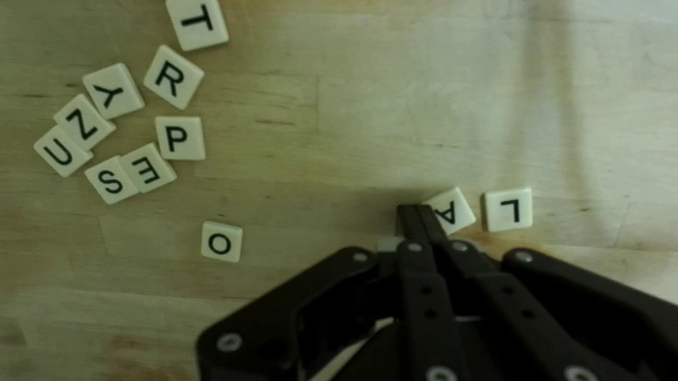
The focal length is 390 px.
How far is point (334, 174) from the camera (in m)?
0.171
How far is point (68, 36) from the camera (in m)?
0.155
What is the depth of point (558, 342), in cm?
7.7
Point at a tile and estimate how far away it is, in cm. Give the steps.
Pixel: (455, 211)
Endpoints: (439, 193), (459, 230)
Apparent span = √((459 − 439)² + (230 − 193)²) = 42 px
Physical span ≈ 1.9 cm
Depth = focal length × physical span / apparent span = 390 × 1.9 / 42 = 17.6 cm
